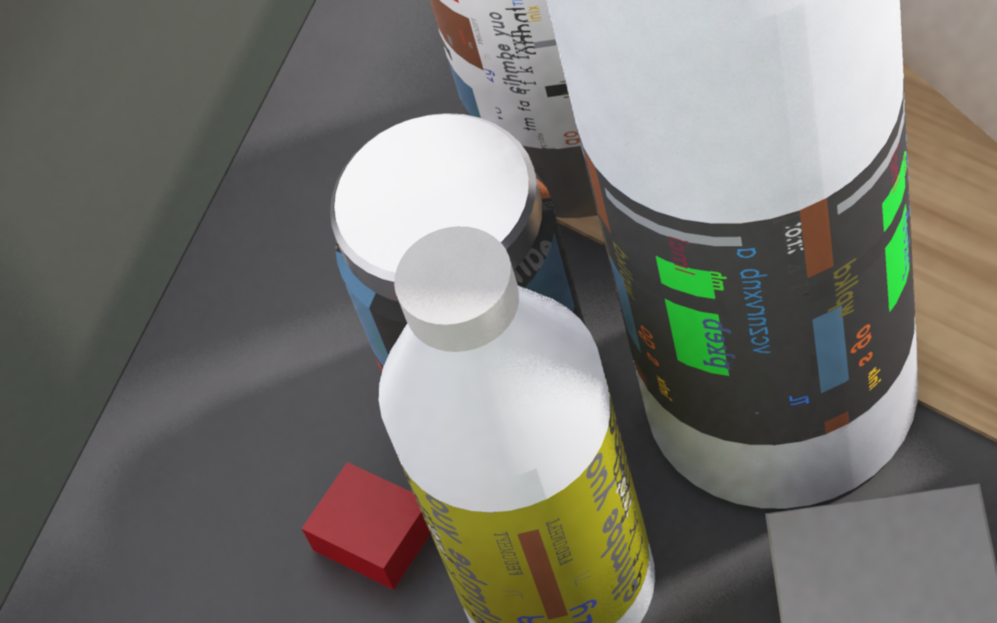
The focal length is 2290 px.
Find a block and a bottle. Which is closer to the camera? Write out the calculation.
Block: pixel (368, 526), depth ≈ 72.5 cm
Bottle: pixel (512, 441), depth ≈ 59.9 cm
Compare the depths: 59.9 < 72.5
Closer to the camera: bottle
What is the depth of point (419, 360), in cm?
59.5
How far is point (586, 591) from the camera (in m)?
0.666
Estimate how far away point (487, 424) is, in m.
0.595
